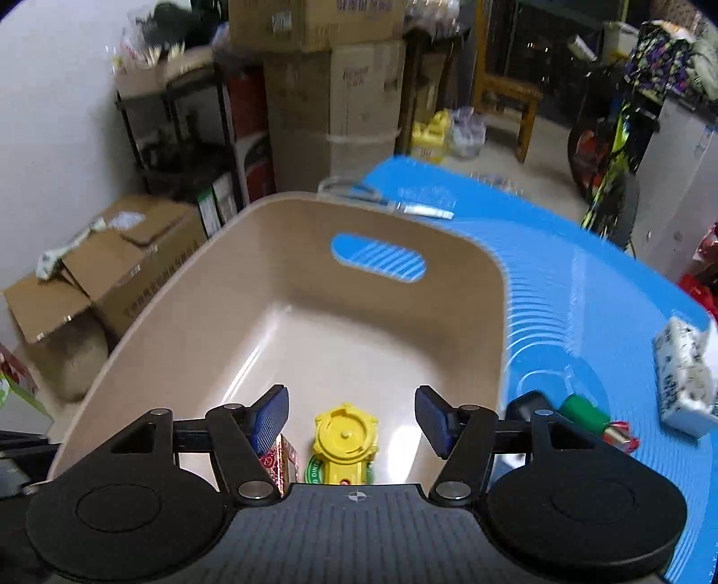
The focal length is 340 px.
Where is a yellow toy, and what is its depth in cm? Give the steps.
Position in the image: (345, 442)
Edges: (313, 440), (377, 452)
Apparent size = sqrt((377 - 313)^2 + (452 - 440)^2) = 65 px
Actual size: about 4.4 cm
Distance from the camera = focal length * actual size / apparent size = 340 * 4.4 / 65 = 23.0 cm
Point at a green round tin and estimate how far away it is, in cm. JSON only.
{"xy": [313, 471], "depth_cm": 22.0}
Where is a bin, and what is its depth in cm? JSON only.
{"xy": [287, 210], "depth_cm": 26.5}
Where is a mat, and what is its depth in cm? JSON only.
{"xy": [583, 292], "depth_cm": 37.1}
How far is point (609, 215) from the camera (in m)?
0.814
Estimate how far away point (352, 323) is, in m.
0.328
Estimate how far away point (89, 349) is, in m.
0.674
